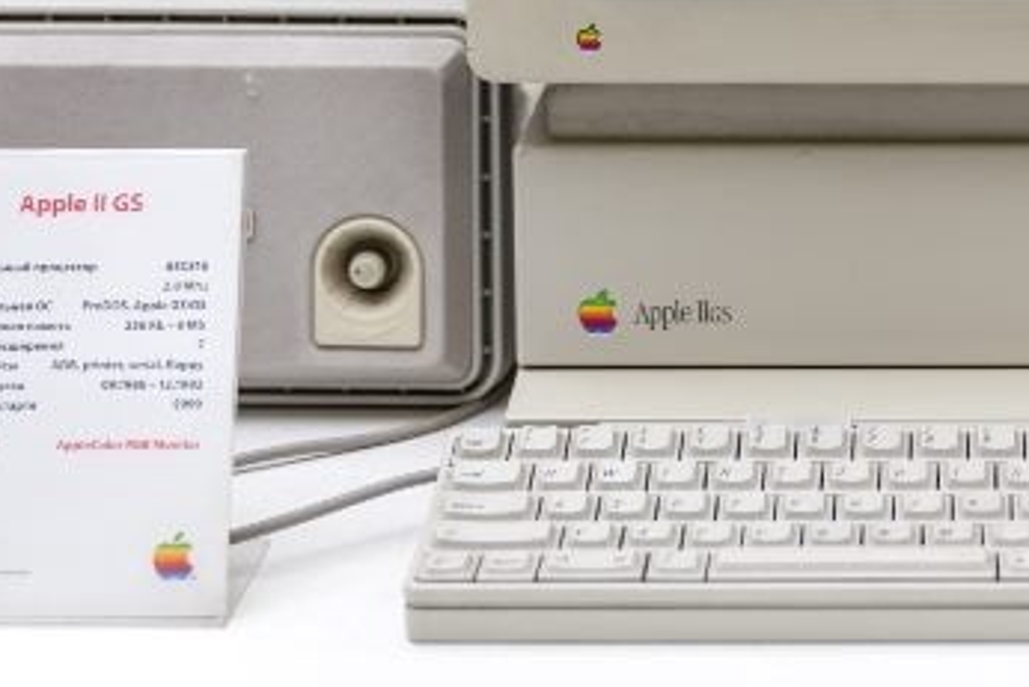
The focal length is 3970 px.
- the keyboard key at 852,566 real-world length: 0.09 metres
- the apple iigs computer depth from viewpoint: 1.41 metres
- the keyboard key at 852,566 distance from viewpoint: 1.30 metres
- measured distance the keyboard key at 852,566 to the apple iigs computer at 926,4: 0.21 metres
